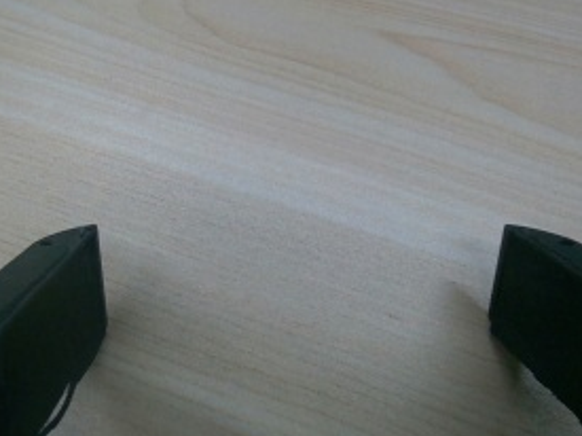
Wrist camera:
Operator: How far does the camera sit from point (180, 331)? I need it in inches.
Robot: 3.9 in
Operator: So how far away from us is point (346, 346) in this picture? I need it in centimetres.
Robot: 10.0 cm
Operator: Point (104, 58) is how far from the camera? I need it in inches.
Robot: 5.3 in
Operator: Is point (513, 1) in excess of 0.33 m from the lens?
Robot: no
